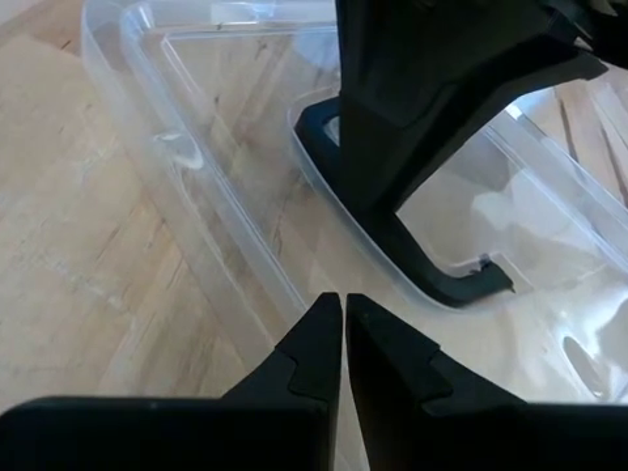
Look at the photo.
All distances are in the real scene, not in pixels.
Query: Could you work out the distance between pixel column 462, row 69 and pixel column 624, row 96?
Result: Approximately 0.320m.
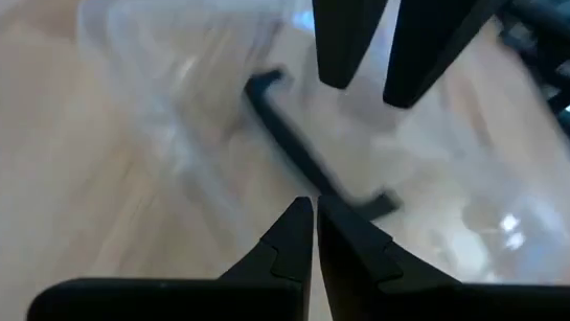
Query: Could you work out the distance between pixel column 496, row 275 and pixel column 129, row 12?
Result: Approximately 0.262m.
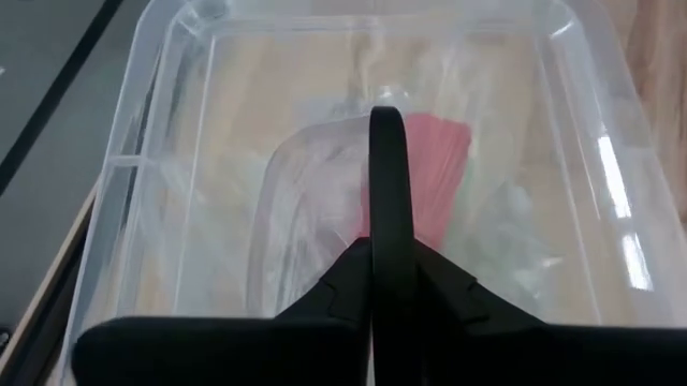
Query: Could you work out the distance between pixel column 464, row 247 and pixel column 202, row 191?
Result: Approximately 0.230m.
